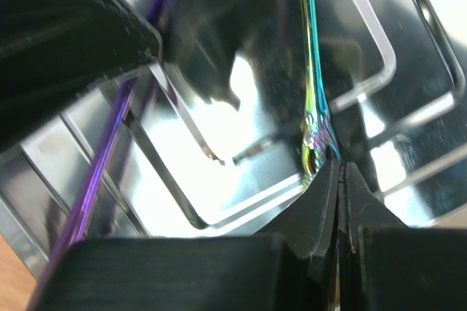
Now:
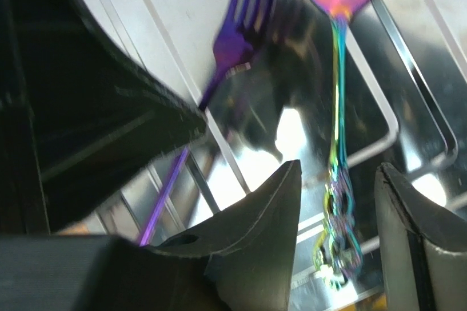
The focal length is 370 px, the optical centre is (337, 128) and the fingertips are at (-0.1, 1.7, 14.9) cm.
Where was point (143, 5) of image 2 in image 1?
out of view
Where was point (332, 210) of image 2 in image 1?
[315, 168]
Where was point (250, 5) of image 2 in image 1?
out of view
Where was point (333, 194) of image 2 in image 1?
[314, 147]
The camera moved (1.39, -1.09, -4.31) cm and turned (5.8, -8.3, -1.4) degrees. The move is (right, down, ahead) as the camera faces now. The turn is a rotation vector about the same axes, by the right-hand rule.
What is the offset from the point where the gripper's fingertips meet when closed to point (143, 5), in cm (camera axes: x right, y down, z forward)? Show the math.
Match in image 1: out of view, so can't triangulate
Depth ≈ 19.9 cm
Right of the camera ≈ -10.6 cm
Down from the camera ≈ -6.7 cm
Offset = (right, down, depth) - fingertips = (-10.6, -6.7, 19.9) - (-0.1, 1.7, 14.9) = (-10.5, -8.4, 5.0) cm
Between the fingers? no
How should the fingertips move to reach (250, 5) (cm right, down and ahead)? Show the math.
Match in image 1: out of view, so can't triangulate
Depth ≈ 18.1 cm
Right of the camera = (x - centre x) · depth / focal length = (250 - 337) · 18.1 / 370 = -4.3 cm
Down from the camera = (y - centre y) · depth / focal length = (5 - 128) · 18.1 / 370 = -6.0 cm
Offset = (right, down, depth) - fingertips = (-4.3, -6.0, 18.1) - (-0.1, 1.7, 14.9) = (-4.2, -7.7, 3.2) cm
Between the fingers? no
